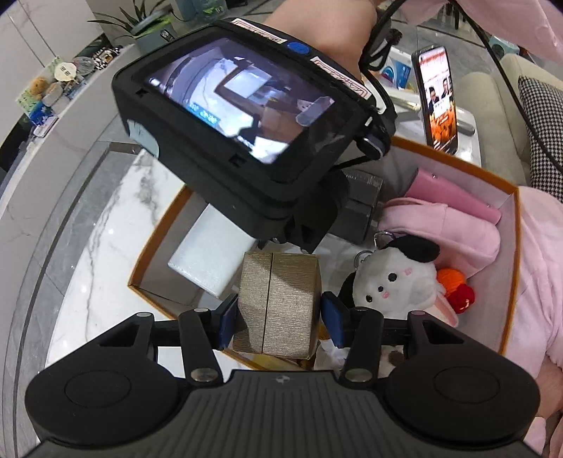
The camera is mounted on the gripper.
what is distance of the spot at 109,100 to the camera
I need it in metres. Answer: Roughly 1.21 metres from the viewpoint.
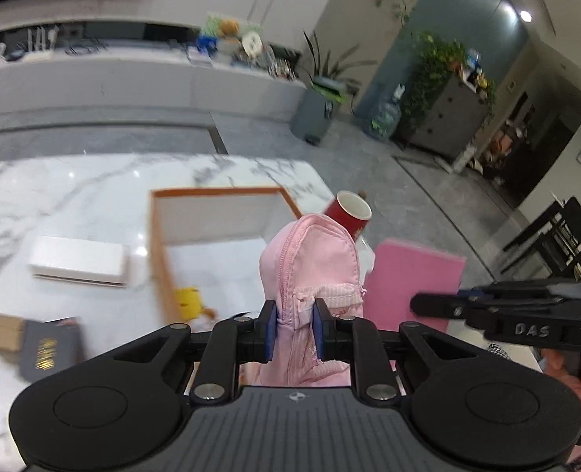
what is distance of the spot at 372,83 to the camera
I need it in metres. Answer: Roughly 2.32 metres from the viewpoint.
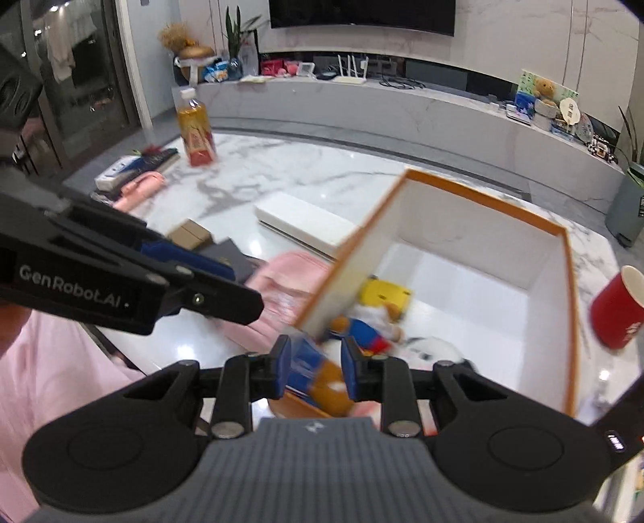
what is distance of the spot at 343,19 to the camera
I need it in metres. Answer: Roughly 1.37 metres from the viewpoint.
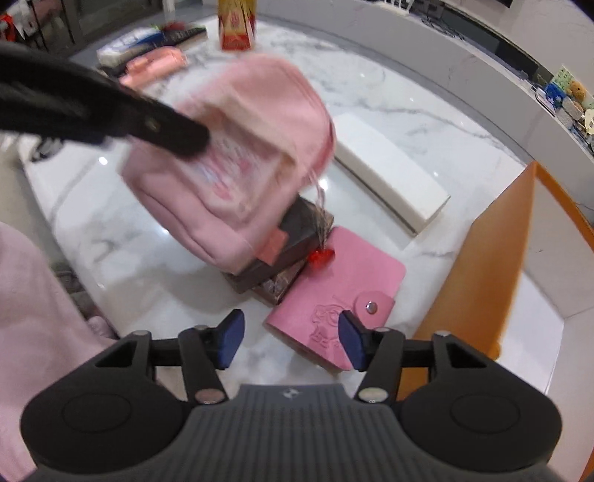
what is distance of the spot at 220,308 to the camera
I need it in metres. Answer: Roughly 0.21 metres from the viewpoint.
